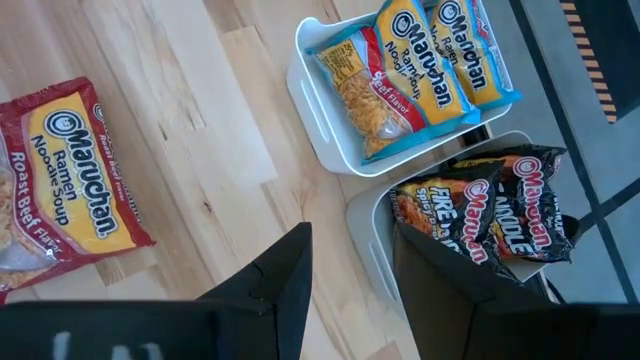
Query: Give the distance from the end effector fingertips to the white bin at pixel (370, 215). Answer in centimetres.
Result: 16.6
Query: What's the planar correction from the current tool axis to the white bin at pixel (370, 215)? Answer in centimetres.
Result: 2.8 to the right / 6.6 down
